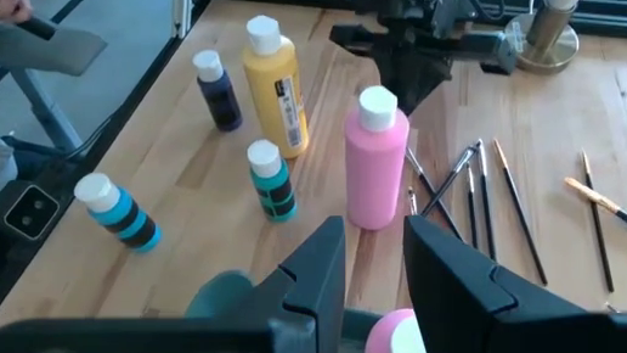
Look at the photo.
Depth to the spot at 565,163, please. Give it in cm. 42 cm
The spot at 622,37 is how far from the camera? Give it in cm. 52 cm
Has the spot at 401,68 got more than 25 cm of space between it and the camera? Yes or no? Yes
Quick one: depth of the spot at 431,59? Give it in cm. 34 cm
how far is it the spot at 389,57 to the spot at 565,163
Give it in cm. 24 cm
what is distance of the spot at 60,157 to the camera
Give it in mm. 449 mm
